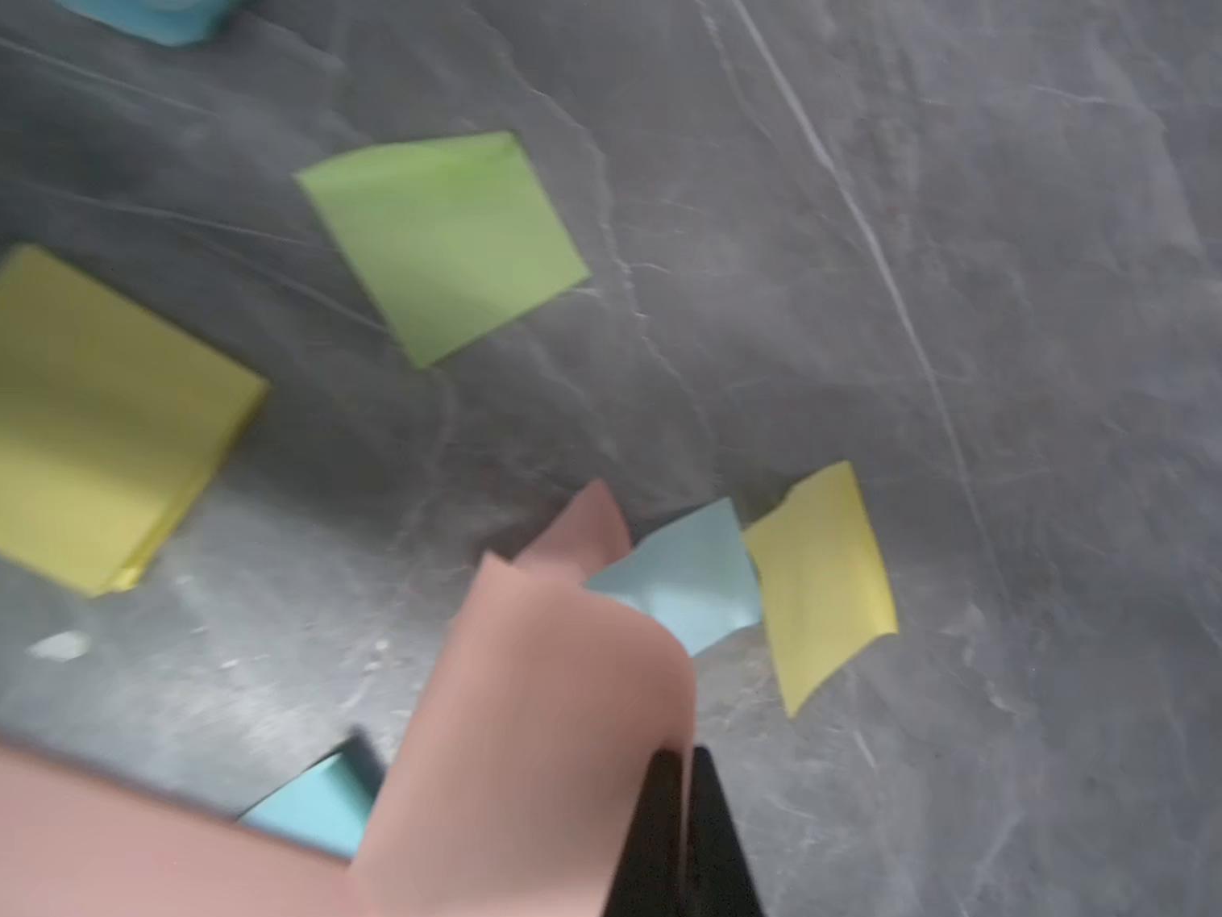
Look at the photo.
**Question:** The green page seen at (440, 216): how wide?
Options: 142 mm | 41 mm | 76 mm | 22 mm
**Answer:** 76 mm

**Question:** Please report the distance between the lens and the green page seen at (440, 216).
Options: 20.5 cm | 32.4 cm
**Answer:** 20.5 cm

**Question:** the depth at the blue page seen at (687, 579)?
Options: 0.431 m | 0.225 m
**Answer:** 0.225 m

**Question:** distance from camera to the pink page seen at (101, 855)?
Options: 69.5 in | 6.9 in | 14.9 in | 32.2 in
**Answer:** 6.9 in

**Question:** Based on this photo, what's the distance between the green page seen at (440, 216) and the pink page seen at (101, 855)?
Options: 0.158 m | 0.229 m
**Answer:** 0.229 m

